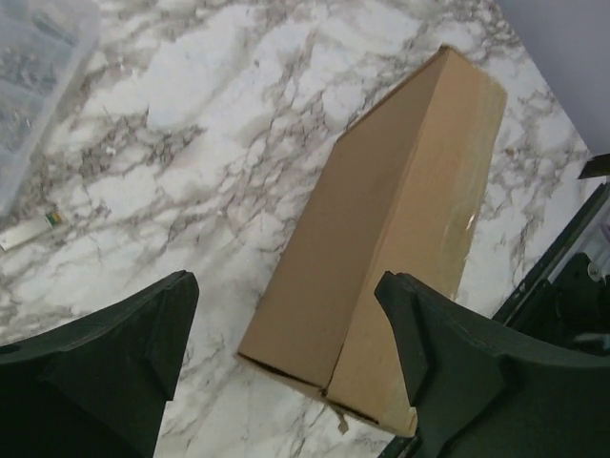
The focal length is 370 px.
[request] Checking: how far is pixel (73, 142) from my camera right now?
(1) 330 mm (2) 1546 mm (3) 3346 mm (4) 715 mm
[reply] 1
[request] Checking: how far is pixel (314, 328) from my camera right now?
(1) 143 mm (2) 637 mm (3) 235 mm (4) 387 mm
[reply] 3
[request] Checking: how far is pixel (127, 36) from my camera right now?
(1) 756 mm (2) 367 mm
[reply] 2
